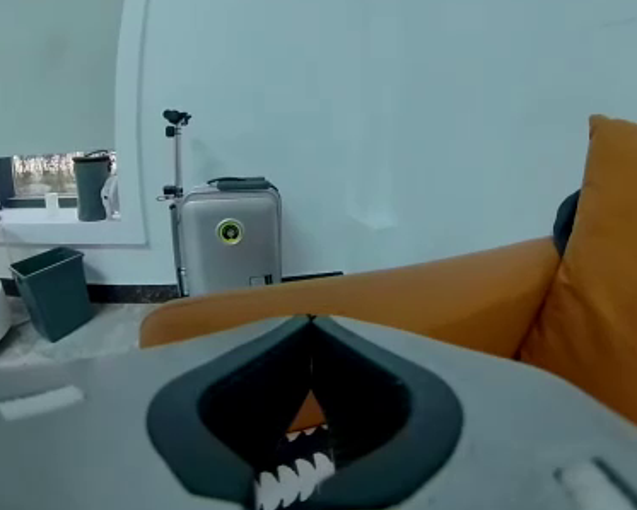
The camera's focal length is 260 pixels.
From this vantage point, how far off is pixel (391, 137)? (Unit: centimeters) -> about 82.8 cm
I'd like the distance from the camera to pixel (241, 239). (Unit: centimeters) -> about 76.6 cm
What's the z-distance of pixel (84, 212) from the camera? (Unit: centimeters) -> about 81.7 cm
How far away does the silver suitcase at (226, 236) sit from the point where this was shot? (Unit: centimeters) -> about 74.8 cm
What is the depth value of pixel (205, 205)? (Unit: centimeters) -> about 69.9 cm
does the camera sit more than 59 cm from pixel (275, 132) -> yes
